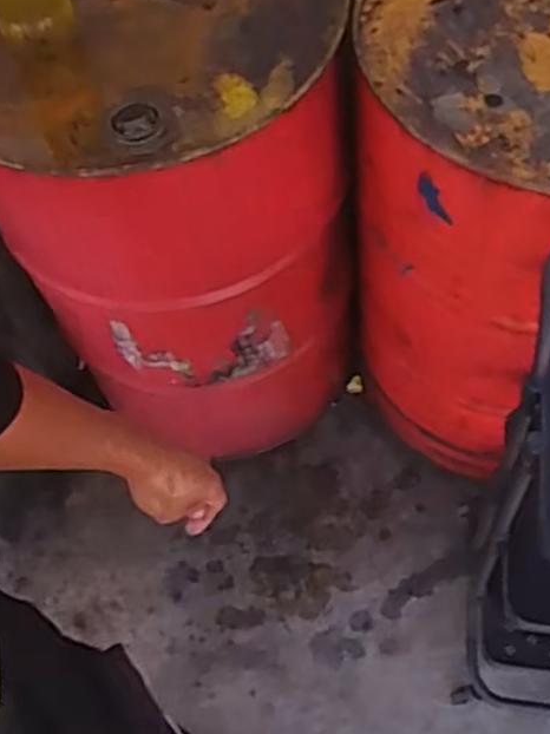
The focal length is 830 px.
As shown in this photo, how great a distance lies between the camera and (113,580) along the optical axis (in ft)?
5.190

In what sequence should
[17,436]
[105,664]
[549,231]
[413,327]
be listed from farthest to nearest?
1. [413,327]
2. [549,231]
3. [105,664]
4. [17,436]

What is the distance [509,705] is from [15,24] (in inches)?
48.62

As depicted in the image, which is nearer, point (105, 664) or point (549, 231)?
point (105, 664)

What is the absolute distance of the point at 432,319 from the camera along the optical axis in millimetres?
1206

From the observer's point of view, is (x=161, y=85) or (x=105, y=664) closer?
(x=105, y=664)

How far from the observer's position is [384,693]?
4.733 ft

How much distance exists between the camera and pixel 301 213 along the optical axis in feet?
3.348

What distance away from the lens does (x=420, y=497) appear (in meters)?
1.562

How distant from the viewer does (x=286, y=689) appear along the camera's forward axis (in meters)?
1.457

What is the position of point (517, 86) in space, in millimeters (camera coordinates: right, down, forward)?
(286, -330, 933)

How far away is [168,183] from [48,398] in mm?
383

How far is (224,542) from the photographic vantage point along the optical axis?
1571 millimetres

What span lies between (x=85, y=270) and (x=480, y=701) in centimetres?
92.3

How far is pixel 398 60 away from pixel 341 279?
0.465 meters

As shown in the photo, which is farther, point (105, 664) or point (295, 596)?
point (295, 596)

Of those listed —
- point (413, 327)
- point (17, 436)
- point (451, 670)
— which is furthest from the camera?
point (451, 670)

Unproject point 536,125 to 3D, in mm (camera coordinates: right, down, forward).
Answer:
(297, -273, 902)

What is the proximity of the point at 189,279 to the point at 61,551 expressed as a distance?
72.3 cm

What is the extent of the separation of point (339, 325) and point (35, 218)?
0.619m

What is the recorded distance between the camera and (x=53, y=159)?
94.5 centimetres

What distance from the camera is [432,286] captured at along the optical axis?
1129 mm

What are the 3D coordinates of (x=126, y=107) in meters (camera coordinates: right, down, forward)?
(-0.169, -0.296, 0.927)
